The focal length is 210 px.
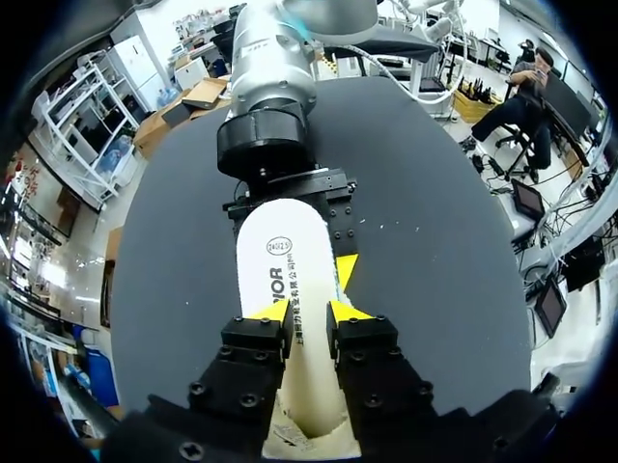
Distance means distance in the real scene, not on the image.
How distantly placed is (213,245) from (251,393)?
23.0 cm

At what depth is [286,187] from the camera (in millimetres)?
178

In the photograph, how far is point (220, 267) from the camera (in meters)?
0.23

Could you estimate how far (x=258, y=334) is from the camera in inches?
2.90

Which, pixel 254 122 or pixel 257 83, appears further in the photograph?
pixel 257 83

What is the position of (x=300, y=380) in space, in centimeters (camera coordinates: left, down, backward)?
(0.6, 9.2, -9.6)

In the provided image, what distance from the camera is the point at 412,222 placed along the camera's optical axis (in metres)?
0.22

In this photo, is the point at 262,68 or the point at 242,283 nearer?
the point at 242,283

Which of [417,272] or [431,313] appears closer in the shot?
[431,313]

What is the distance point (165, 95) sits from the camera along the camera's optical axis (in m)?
2.20

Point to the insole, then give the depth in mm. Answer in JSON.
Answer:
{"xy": [288, 275], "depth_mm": 118}

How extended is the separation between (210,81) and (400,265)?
5.064ft

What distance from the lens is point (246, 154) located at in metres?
0.12

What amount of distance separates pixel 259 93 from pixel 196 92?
1228 mm

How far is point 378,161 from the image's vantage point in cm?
26.7

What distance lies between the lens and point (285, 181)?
0.584 feet

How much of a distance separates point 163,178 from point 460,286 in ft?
1.77

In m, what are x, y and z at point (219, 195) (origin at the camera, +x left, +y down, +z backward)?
(0.139, -0.047, -0.286)
